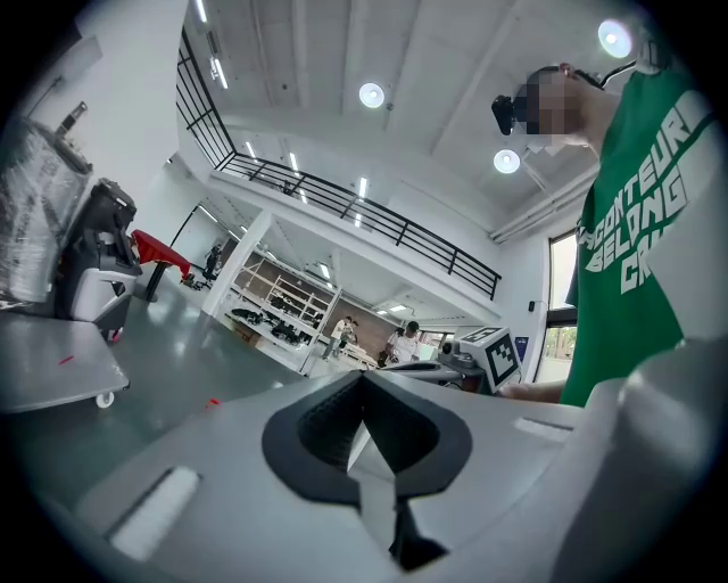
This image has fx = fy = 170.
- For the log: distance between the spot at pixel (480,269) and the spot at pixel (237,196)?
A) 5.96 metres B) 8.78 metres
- A
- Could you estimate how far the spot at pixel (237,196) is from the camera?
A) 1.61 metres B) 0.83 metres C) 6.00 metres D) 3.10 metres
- D
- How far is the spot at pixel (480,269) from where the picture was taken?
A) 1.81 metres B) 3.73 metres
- B
